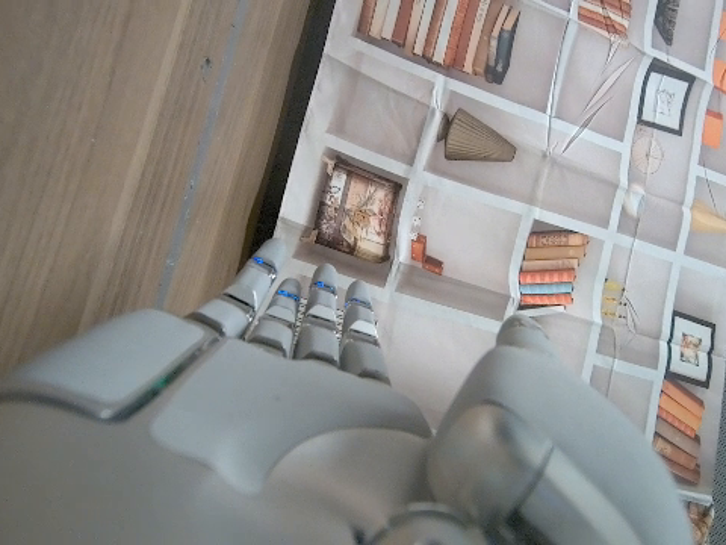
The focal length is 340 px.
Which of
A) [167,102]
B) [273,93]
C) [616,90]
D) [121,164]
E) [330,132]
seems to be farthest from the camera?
[616,90]

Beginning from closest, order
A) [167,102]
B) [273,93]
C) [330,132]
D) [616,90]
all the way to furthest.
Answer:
[167,102]
[273,93]
[330,132]
[616,90]

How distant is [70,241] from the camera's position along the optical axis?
18.3 cm

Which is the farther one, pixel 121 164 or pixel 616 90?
pixel 616 90

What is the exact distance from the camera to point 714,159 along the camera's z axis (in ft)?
1.973

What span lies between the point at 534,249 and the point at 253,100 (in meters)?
0.470

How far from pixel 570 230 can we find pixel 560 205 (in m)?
0.045

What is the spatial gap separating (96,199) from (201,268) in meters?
0.179

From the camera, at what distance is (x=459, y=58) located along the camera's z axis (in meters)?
0.554

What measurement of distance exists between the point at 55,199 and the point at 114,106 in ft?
0.187

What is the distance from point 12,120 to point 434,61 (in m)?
0.546

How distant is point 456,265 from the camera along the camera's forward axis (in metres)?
0.535

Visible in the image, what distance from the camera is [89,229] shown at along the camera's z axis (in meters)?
0.194

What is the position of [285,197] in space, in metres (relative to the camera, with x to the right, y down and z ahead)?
(-0.112, -0.099, 0.498)

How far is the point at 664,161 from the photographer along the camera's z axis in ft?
1.931

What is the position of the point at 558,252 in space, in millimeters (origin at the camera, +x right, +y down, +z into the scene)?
(338, -32, 562)

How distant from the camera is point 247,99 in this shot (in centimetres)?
38.2

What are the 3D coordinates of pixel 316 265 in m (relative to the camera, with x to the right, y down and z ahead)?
(-0.067, -0.008, 0.502)

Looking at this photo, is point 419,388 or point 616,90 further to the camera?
point 616,90

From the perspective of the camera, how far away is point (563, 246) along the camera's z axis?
0.563m

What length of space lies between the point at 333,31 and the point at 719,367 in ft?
2.816

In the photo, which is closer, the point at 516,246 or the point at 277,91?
the point at 277,91

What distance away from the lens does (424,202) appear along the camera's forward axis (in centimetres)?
54.4
